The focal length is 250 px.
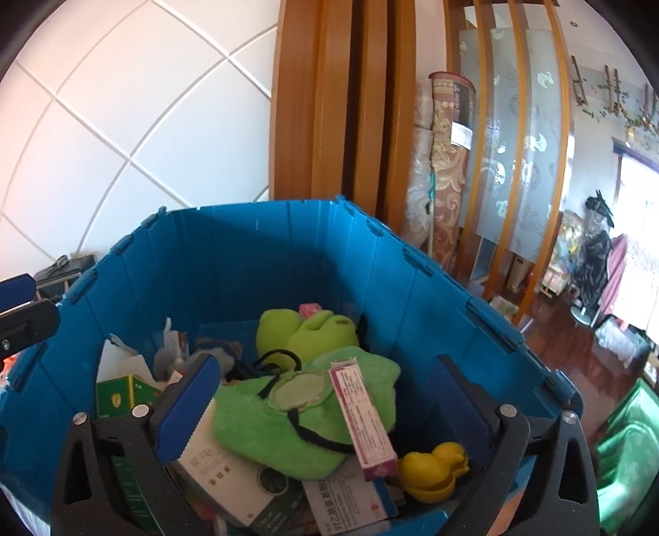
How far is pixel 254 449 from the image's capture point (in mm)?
164

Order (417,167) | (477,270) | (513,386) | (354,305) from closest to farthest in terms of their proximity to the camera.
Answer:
(513,386)
(354,305)
(417,167)
(477,270)

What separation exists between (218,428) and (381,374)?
0.168 meters

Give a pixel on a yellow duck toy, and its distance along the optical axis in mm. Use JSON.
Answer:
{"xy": [433, 470], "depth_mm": 146}

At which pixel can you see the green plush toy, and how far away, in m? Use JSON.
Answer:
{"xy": [288, 417], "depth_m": 0.196}

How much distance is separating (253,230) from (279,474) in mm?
463

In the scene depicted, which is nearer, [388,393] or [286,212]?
[388,393]

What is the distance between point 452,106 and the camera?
0.732m

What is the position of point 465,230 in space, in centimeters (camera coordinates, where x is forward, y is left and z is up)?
(110.7, -69.5, 25.2)

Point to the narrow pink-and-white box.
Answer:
[363,412]

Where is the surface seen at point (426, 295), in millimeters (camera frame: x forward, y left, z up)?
(248, -105, -14)

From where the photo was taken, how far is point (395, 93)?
0.654 metres

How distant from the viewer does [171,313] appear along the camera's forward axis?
41.5 centimetres

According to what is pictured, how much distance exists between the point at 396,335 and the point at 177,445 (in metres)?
0.278

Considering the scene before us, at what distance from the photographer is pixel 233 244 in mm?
528

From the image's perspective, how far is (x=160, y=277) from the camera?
1.276ft

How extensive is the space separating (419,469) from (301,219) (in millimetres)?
500

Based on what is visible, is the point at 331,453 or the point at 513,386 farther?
the point at 331,453

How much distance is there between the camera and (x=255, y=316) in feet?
1.981

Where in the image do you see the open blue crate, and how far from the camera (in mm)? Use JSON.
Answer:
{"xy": [268, 256], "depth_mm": 556}

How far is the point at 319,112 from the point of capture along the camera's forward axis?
0.599m
